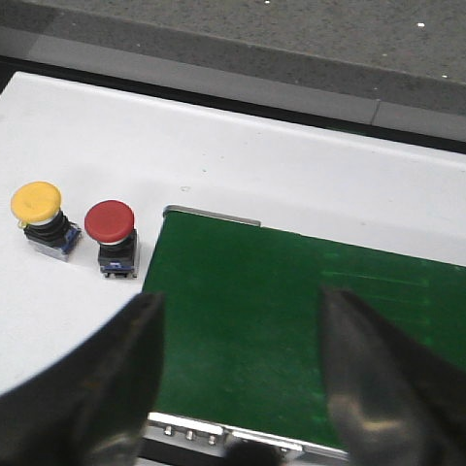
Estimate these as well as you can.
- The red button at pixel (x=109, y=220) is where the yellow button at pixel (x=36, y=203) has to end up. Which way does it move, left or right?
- right
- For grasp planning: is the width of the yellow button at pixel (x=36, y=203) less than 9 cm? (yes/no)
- yes
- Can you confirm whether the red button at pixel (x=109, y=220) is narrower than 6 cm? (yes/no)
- yes
